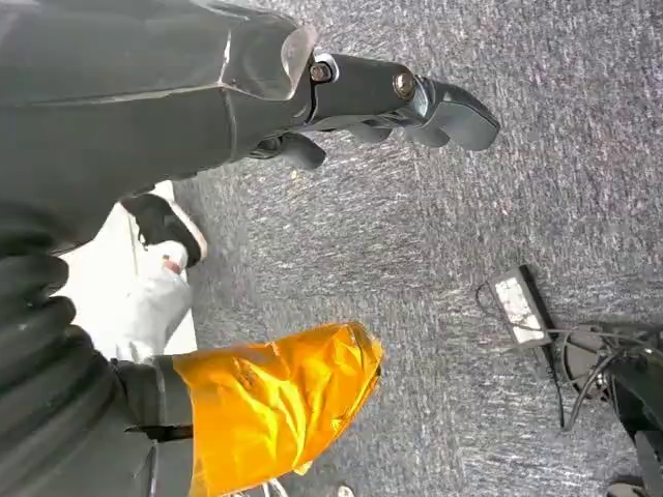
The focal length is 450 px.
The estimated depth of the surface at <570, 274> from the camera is 559 mm.
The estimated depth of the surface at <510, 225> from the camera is 615 mm.
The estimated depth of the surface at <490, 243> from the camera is 638 mm.
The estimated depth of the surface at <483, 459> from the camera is 670 mm.
